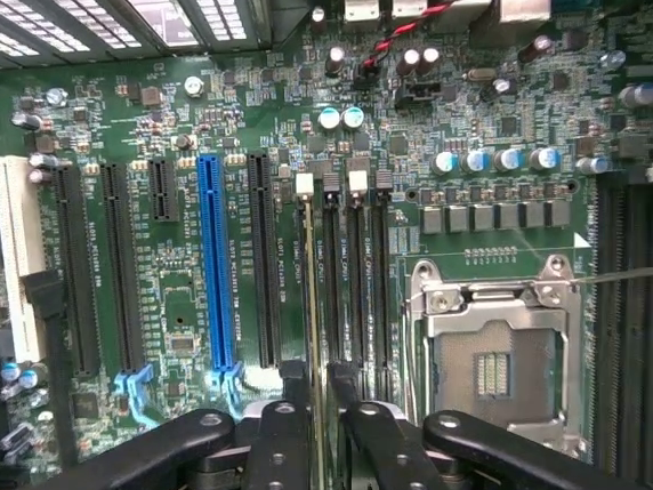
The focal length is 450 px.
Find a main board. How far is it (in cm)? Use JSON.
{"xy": [240, 214], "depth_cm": 19.3}
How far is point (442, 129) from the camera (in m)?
0.186
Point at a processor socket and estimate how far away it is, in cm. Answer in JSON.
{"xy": [494, 347], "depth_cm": 19.2}
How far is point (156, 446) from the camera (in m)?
0.089
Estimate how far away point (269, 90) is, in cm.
18.7
